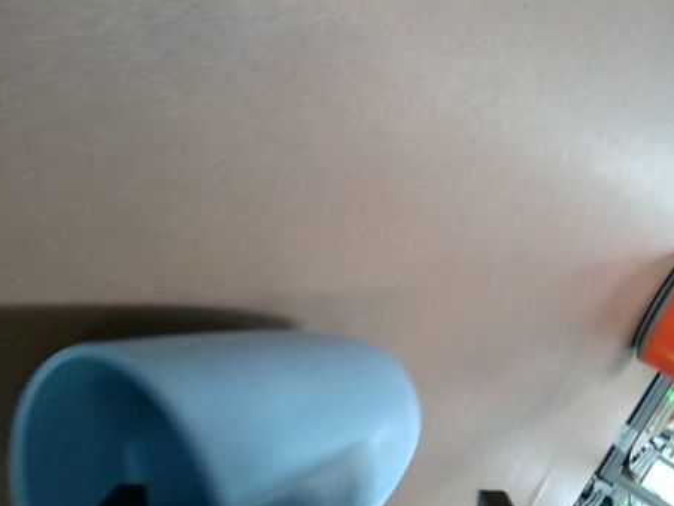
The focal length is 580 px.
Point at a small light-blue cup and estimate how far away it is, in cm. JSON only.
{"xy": [270, 441], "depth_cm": 12.7}
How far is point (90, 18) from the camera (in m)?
0.115
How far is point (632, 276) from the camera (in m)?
0.620
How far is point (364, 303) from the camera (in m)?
0.244
